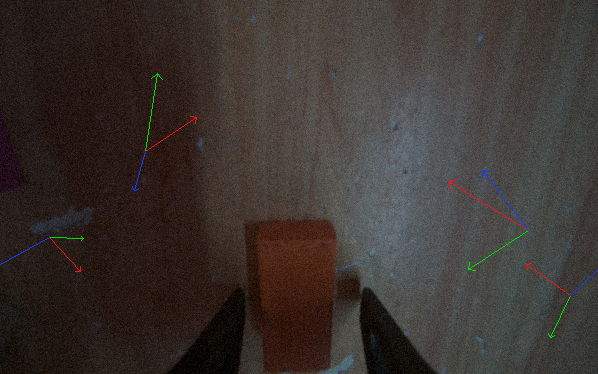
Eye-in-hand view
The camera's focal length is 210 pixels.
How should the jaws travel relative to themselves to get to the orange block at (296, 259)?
2 millimeters left, 29 millimeters up and 5 millimeters back

